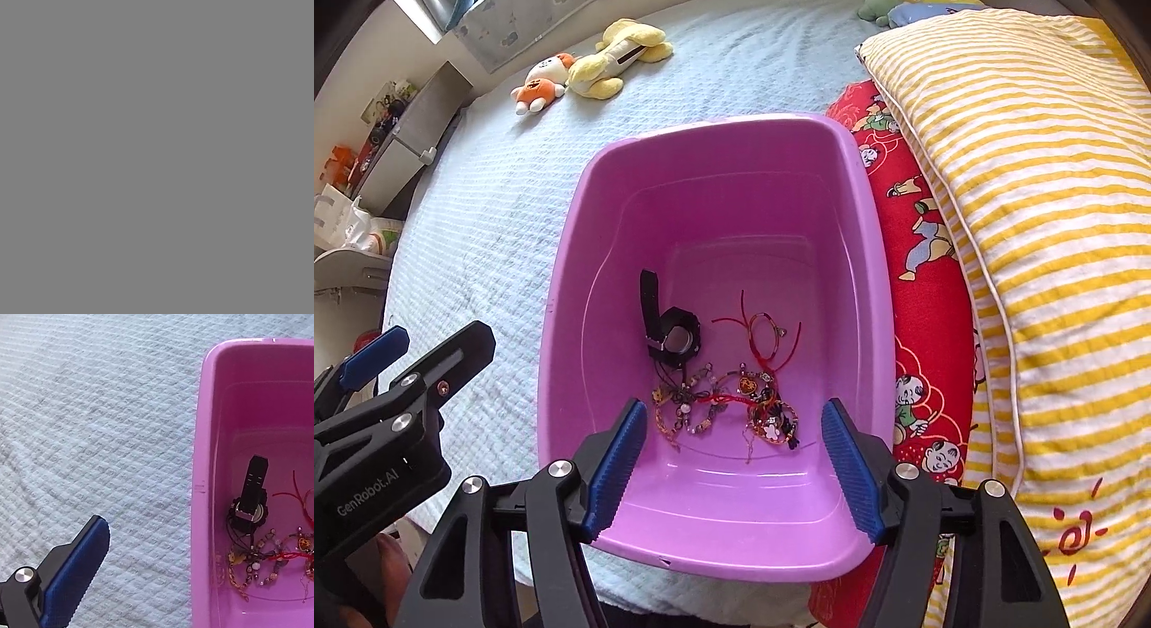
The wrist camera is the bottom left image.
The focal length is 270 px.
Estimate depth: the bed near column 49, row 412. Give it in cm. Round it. 52
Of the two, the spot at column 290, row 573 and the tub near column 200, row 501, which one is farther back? spot at column 290, row 573
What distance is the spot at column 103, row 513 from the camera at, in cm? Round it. 44
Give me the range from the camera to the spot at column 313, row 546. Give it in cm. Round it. 35
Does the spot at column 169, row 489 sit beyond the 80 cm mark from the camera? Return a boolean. False
